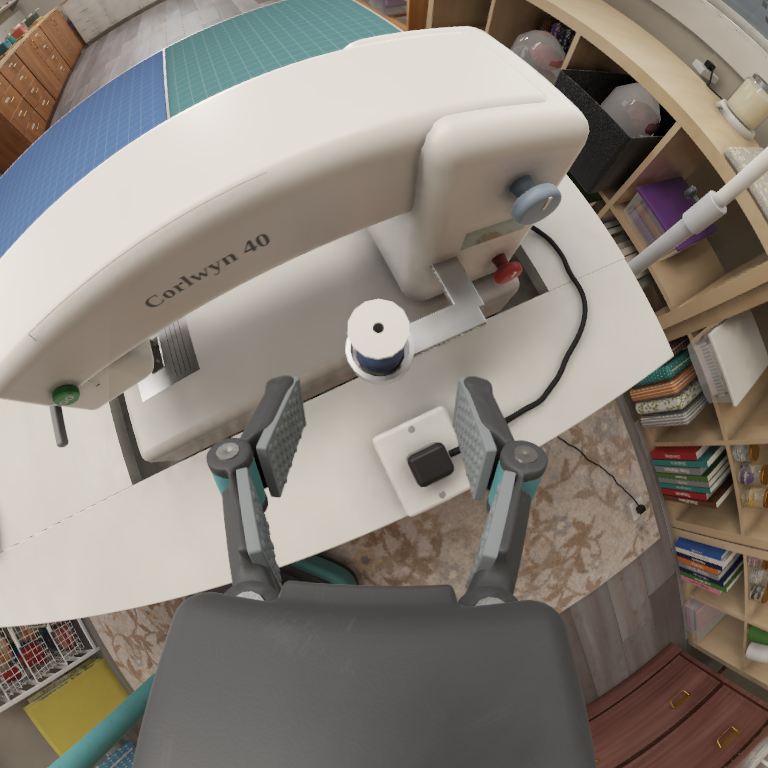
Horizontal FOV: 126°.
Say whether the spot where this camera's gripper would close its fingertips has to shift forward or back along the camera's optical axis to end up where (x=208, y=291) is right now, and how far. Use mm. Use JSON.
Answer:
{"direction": "forward", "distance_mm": 40}

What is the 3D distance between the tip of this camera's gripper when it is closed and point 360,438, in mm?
170

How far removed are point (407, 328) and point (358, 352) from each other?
3.1cm

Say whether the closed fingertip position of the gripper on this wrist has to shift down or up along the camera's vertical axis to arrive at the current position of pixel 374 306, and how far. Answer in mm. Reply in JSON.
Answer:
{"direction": "up", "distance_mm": 54}

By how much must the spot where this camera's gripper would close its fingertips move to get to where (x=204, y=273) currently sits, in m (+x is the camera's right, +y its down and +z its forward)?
(-0.090, -0.070, 0.022)

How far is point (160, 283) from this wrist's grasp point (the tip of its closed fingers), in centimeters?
12.7

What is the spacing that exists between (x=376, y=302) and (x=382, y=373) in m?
0.06

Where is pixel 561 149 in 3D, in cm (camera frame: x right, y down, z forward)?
(10.1, -13.4, 15.0)

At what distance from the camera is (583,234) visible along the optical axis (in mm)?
332

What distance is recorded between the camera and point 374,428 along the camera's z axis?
0.993 feet

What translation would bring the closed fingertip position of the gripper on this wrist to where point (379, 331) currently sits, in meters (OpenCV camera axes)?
(0.000, -0.043, 0.062)

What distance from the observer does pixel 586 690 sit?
34.70 inches

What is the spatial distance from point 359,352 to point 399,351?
23mm

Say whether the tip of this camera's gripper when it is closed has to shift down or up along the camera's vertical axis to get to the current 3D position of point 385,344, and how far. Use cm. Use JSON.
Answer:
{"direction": "up", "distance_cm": 3.3}

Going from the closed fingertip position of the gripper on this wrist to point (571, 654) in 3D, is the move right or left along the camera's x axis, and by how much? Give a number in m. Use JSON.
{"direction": "right", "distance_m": 0.033}

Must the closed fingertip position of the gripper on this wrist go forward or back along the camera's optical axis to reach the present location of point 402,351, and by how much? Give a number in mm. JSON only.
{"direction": "forward", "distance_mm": 73}

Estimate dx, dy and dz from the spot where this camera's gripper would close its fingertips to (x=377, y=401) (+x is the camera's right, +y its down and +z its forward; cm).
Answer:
(-0.3, 0.3, 17.0)

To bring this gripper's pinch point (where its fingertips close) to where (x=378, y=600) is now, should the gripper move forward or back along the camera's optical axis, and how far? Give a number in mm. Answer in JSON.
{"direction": "back", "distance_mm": 82}

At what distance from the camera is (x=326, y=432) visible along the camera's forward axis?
30.3 centimetres

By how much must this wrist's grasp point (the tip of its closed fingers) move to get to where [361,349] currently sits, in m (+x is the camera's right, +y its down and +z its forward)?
(-0.009, -0.030, 0.044)
